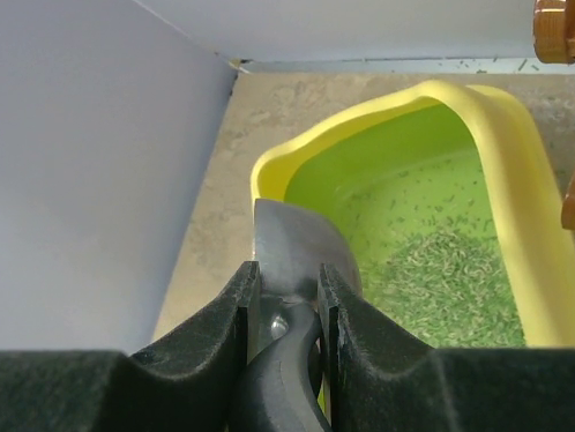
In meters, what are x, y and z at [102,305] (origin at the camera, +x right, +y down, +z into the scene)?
(-0.297, 0.143, 0.725)

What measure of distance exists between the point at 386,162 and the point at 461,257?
0.448 ft

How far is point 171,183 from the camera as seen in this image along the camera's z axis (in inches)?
30.42

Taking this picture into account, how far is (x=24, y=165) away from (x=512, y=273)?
1.970 feet

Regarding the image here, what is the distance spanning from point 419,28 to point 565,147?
19.7 cm

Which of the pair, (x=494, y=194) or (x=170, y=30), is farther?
(x=170, y=30)

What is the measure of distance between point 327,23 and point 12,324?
0.588 metres

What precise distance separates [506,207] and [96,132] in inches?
22.68

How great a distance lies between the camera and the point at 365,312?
99 mm

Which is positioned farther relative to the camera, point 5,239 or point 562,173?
point 5,239

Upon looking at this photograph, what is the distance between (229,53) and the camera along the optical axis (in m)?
0.774

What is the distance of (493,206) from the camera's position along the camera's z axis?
30.7 centimetres

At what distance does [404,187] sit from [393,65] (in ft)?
0.572

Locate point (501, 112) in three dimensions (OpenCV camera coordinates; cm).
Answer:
(16.9, -8.2, 35.5)

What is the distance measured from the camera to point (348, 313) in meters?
0.099

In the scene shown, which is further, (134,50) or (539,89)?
(134,50)

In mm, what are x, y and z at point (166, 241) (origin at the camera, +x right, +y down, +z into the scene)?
(-209, 45, 788)

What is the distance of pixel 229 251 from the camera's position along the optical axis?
688mm

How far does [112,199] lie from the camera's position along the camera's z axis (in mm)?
706

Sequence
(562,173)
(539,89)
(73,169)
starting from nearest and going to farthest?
1. (562,173)
2. (539,89)
3. (73,169)

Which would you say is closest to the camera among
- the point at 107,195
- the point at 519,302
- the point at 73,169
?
the point at 519,302

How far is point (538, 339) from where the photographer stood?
0.293 meters

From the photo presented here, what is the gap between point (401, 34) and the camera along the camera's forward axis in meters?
0.522
